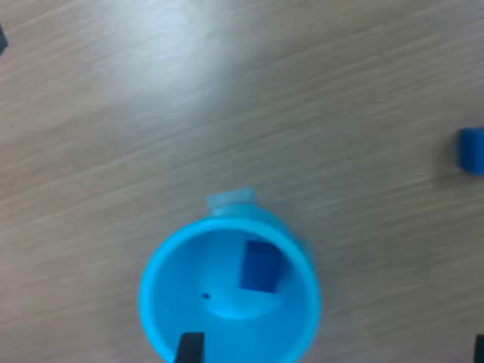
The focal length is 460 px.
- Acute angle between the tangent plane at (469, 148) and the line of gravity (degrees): 0
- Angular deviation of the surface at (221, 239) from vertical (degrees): 85
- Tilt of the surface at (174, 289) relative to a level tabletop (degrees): 80
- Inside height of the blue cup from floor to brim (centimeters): 7
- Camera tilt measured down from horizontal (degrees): 78
